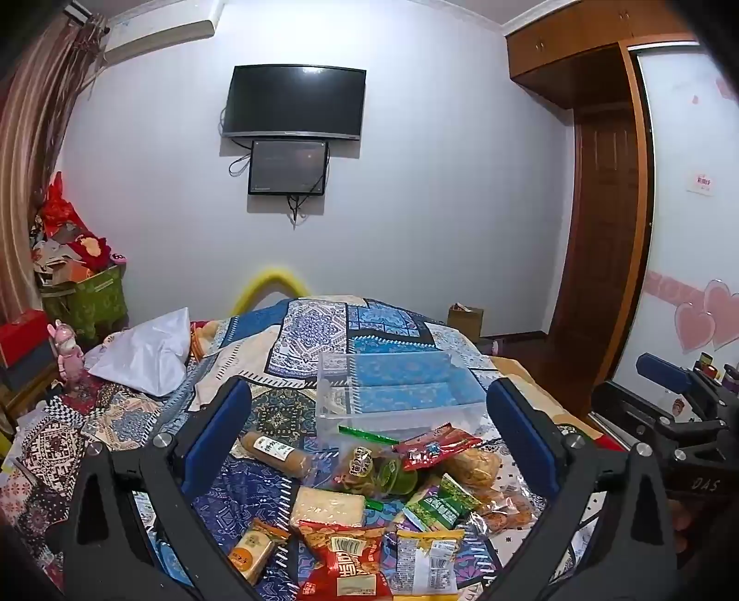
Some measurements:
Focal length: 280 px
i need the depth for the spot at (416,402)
about 0.483m
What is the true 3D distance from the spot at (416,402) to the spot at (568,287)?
about 2.049m
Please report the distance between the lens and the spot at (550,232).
about 1.873m
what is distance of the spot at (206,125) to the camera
about 1.136m
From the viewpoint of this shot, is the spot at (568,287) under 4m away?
yes
